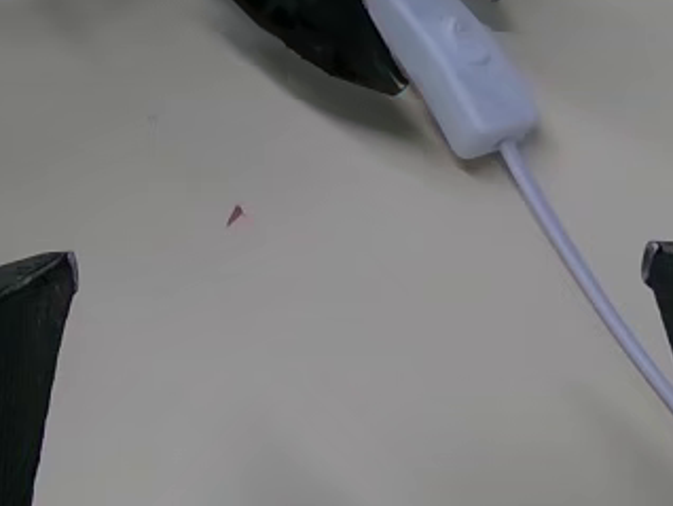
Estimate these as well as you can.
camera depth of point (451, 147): 23.2 centimeters
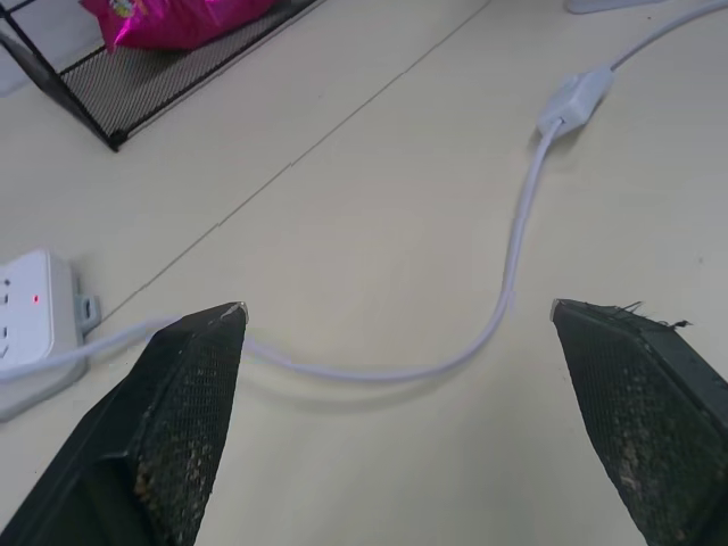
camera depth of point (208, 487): 7.5 centimeters
